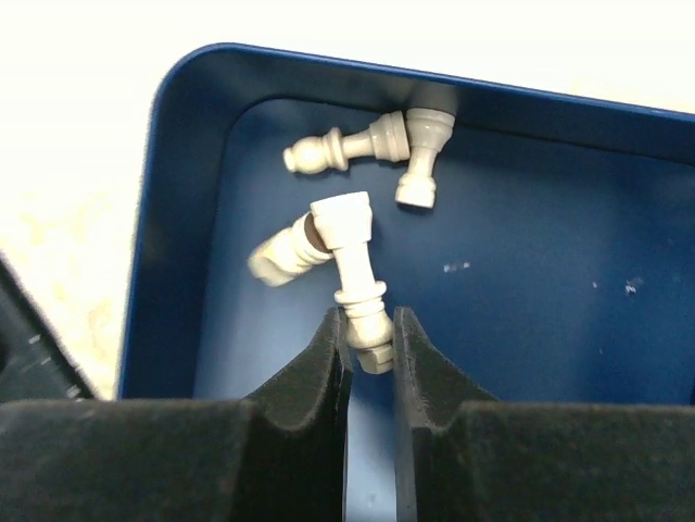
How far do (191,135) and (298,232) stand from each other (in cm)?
4.2

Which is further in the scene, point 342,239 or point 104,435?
point 342,239

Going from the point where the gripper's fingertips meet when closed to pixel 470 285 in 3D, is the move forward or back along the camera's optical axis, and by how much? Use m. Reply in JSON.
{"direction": "forward", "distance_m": 0.020}

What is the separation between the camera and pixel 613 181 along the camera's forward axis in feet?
0.53

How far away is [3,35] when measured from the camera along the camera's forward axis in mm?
185

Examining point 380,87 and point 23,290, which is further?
point 23,290

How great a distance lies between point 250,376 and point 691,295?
165 millimetres

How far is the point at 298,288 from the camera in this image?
17.7cm

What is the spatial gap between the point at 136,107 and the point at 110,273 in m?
0.06

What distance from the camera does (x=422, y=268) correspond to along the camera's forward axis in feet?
0.56

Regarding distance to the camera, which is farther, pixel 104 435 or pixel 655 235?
pixel 655 235

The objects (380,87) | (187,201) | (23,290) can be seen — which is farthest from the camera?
(23,290)

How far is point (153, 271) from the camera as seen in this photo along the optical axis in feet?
0.44

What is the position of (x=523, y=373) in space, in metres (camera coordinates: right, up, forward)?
(0.065, -0.041, 0.169)

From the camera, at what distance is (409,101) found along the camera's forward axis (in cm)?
14.1

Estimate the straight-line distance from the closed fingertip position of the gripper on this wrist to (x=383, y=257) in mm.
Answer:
30

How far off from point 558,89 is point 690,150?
0.159 feet

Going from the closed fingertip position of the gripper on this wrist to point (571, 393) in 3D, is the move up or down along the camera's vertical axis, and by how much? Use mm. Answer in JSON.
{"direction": "down", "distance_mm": 31}

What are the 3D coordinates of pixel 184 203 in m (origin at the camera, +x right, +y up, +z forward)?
(-0.049, 0.017, 0.146)

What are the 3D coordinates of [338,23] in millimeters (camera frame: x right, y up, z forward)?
(-3, 85, 170)

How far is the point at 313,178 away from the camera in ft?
0.57

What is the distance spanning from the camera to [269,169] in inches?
6.87

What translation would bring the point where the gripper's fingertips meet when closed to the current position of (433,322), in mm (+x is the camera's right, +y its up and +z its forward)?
(24, -5, 23)

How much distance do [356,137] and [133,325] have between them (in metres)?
0.09

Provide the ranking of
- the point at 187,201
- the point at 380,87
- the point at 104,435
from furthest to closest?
1. the point at 187,201
2. the point at 380,87
3. the point at 104,435

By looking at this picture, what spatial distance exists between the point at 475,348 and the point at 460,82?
0.10m

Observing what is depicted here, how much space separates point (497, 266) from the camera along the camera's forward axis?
0.550 feet
